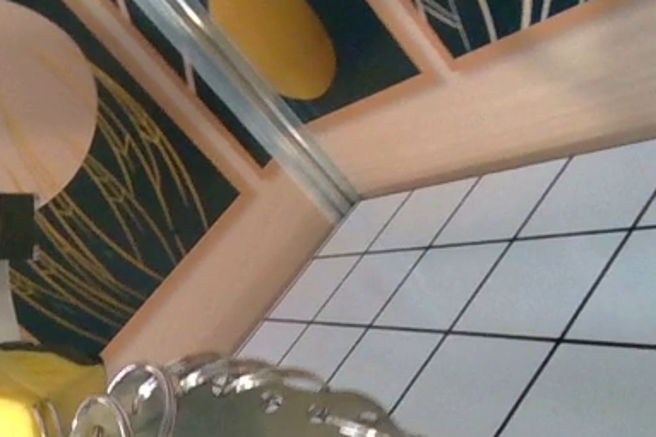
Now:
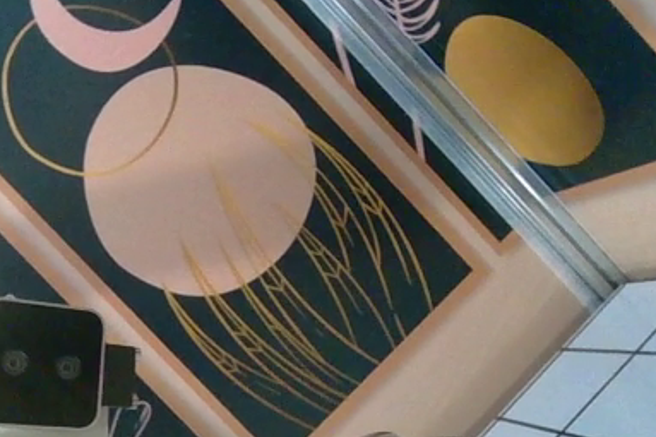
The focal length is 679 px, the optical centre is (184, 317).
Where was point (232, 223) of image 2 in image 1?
[19, 151]
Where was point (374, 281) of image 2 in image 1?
[155, 205]
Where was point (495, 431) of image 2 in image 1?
[263, 329]
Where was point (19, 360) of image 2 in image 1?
moved
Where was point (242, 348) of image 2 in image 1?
[36, 271]
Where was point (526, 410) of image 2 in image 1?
[286, 309]
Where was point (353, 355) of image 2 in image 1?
[140, 273]
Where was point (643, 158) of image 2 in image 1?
[365, 91]
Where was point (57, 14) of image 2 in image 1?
out of view
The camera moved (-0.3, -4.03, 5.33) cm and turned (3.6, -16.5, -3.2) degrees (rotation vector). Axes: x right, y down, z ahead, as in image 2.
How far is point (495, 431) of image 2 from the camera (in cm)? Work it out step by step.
Same point in image 1: (263, 329)
Lens distortion: small
With the camera's turn undone = (263, 329) rotated by (-3.6, 16.5, 3.2) degrees = (473, 385)
Parallax in y = 385 - 431 = -46 px
Pixels from centre = 385 - 317 = 68 px
Depth = (focal length * move down - pixels from centre * move ahead) / parallax = (679 * (-4.03) - 68 * 5.33) / (-46) = (-2736.37 - 362.44) / (-46) = -3098.81 / (-46) = 67.4 cm
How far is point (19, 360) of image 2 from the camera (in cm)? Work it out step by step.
Same point in image 1: it moved, so can't triangulate
Depth ~ 22.4 cm
